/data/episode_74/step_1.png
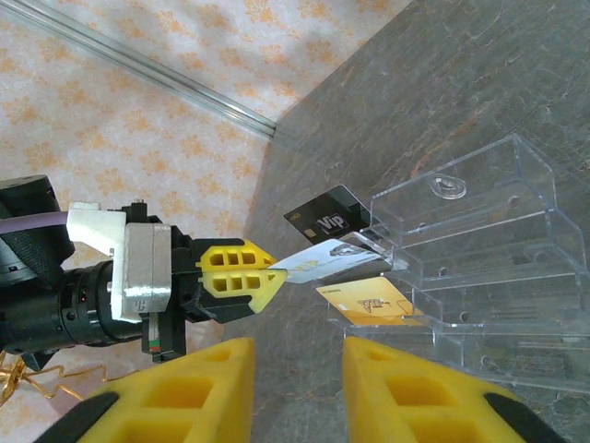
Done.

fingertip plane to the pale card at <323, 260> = 156mm
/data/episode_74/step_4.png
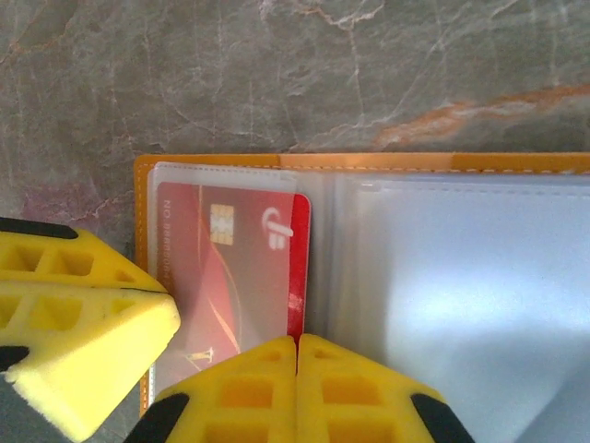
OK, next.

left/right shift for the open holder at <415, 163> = right 25mm
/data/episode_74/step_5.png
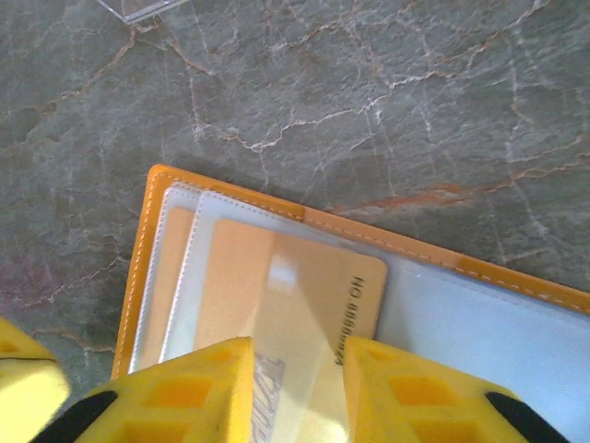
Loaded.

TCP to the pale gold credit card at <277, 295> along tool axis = 14mm
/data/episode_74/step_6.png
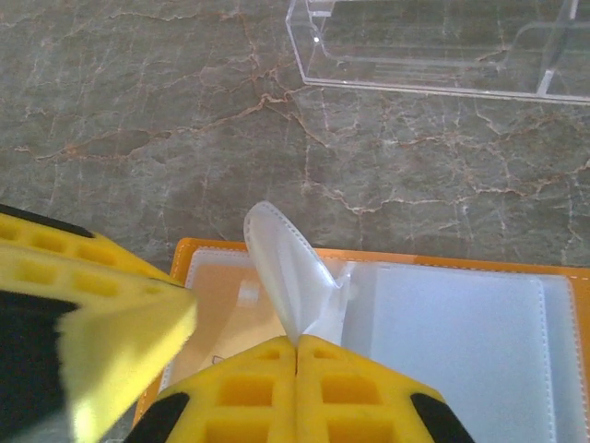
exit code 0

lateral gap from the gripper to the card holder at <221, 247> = left 34mm
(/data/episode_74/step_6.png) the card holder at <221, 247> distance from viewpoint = 158mm
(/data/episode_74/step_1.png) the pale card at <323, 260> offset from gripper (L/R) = right 17mm
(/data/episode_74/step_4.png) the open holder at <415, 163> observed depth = 80mm
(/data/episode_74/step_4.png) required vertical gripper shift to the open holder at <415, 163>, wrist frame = up 49mm
